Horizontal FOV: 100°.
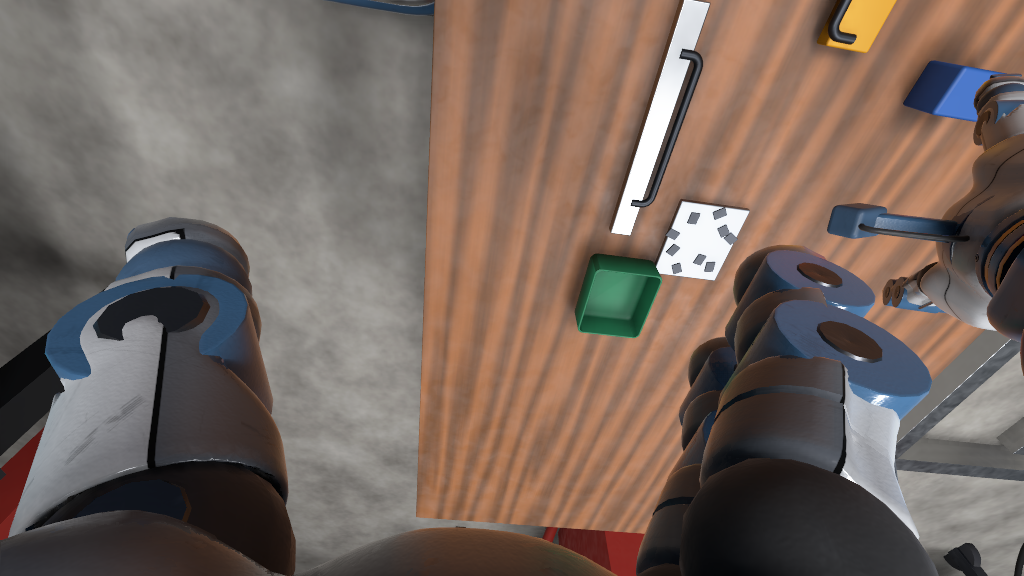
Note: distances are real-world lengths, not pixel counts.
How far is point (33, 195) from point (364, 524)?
2.402 m

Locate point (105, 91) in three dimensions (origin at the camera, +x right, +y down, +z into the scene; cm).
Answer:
(-122.8, -59.3, 130.1)

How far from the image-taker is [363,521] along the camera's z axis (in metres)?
2.806

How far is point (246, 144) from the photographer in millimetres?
1394

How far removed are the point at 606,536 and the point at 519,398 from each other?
1584 millimetres

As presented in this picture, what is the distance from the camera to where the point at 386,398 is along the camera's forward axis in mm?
2109

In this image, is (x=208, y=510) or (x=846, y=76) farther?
(x=846, y=76)

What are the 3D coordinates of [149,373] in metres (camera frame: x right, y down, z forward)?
(-0.051, 0.012, 0.060)

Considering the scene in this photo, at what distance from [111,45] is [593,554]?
271.5cm

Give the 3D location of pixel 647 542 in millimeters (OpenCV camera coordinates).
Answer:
(25, 46, 79)

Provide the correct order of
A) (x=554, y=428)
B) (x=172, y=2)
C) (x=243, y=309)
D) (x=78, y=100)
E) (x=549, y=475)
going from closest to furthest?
(x=243, y=309) < (x=554, y=428) < (x=549, y=475) < (x=172, y=2) < (x=78, y=100)

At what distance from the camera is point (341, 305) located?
1775 mm

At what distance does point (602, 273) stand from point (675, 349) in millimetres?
221

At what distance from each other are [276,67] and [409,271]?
0.772 metres

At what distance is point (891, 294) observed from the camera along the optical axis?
330 millimetres

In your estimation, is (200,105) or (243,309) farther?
(200,105)

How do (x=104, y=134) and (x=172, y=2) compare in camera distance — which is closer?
(x=172, y=2)

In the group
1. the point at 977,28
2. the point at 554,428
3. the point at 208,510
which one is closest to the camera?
the point at 208,510

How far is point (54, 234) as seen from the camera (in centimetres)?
158.3

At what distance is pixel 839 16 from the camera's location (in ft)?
1.472

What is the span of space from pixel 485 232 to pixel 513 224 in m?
0.043

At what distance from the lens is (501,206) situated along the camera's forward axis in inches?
23.67

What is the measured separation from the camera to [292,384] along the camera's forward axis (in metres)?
2.050
